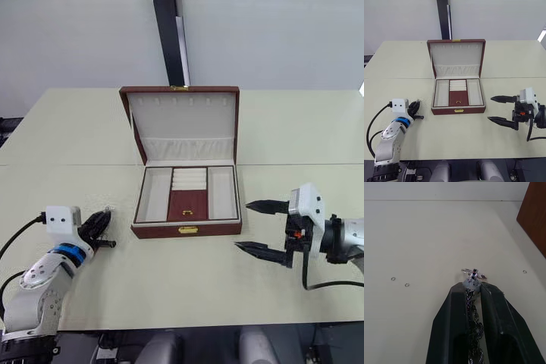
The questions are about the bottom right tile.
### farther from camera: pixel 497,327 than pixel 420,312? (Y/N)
N.

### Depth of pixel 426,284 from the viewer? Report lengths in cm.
11.3 cm.

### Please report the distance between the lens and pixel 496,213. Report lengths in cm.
19.4 cm.

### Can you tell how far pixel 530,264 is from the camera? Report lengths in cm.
13.2 cm.

